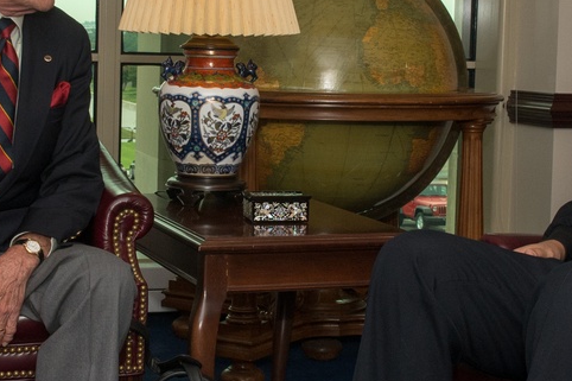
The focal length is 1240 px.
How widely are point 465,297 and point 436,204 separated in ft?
10.7

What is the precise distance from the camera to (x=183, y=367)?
2674 millimetres

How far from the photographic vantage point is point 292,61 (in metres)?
4.37

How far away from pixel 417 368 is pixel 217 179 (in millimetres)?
1528

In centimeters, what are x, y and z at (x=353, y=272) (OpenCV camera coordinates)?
(18, 22, 331)

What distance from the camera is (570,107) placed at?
498 cm

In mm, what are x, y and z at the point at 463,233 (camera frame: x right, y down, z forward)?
(652, 158, 4515)

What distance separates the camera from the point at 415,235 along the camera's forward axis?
253 centimetres

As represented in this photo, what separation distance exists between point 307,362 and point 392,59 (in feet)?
3.73

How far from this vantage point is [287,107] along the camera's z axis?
13.8ft

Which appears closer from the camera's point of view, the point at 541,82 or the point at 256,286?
the point at 256,286

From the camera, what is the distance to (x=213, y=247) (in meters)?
3.17

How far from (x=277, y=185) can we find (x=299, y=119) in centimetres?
30

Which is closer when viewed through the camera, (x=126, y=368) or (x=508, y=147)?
(x=126, y=368)

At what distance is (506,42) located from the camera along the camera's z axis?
5358mm

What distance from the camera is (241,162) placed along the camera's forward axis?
153 inches

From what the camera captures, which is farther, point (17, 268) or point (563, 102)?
point (563, 102)

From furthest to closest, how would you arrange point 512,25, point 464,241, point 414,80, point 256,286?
point 512,25 → point 414,80 → point 256,286 → point 464,241

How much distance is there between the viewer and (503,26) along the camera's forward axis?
535 centimetres

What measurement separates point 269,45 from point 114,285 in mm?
1845

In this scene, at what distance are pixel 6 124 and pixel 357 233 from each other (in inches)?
37.4

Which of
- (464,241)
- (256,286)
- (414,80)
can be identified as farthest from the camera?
(414,80)

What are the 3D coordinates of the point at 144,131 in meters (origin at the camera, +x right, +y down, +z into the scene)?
(-0.59, -0.25, 5.27)
